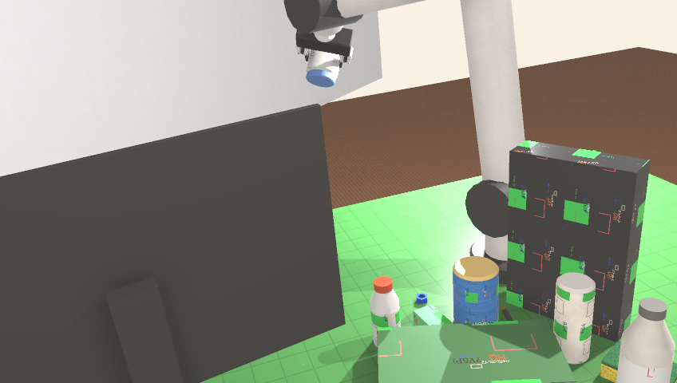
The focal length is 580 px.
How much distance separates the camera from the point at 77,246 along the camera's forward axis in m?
0.63

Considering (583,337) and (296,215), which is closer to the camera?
(296,215)

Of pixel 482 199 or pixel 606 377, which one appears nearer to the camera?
pixel 606 377

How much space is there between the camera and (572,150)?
888mm

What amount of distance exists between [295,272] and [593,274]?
0.47m

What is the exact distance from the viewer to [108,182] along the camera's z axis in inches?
24.53

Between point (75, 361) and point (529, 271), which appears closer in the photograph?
point (75, 361)

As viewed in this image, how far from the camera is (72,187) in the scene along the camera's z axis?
0.61 m

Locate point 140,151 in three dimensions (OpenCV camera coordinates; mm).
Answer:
(-215, -44, 628)

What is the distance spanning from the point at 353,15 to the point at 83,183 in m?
0.63

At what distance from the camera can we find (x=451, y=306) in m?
1.04

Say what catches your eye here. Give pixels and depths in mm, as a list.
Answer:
- can (574, 315): 833 mm
- bottle (647, 346): 699 mm
- jar (322, 69): 1322 mm
- box (575, 228): 884 mm

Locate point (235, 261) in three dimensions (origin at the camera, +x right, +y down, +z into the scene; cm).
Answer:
(-12.9, 8.8, 72.6)

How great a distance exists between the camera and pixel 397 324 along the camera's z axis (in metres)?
0.93

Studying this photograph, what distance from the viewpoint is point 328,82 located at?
53.11 inches

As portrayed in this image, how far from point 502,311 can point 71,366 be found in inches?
26.63

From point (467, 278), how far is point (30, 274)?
61.5 cm

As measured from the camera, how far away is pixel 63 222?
615 millimetres
